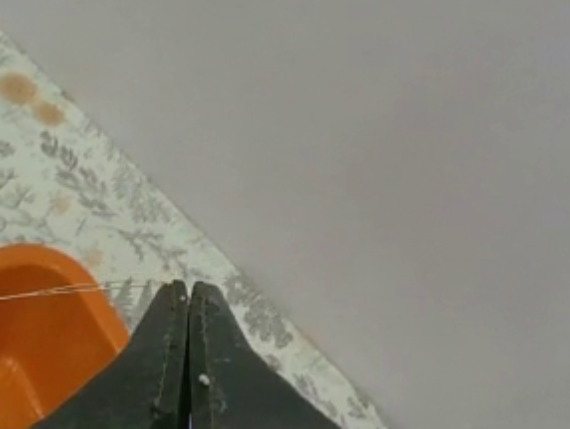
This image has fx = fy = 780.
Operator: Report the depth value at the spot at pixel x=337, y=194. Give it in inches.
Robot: The range from the camera to the spot at pixel x=337, y=194 is 24.4 inches.
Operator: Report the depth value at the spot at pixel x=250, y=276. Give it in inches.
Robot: The range from the camera to the spot at pixel x=250, y=276 is 28.3 inches.
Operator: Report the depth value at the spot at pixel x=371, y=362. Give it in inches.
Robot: The range from the camera to the spot at pixel x=371, y=362 is 26.9 inches.
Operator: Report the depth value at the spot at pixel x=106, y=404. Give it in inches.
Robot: The range from the camera to the spot at pixel x=106, y=404 is 3.4 inches.
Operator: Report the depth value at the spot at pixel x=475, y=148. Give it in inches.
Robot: The range from the camera to the spot at pixel x=475, y=148 is 21.2 inches.
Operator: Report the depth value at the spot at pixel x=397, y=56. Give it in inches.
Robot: The range from the camera to the spot at pixel x=397, y=56 is 21.1 inches.
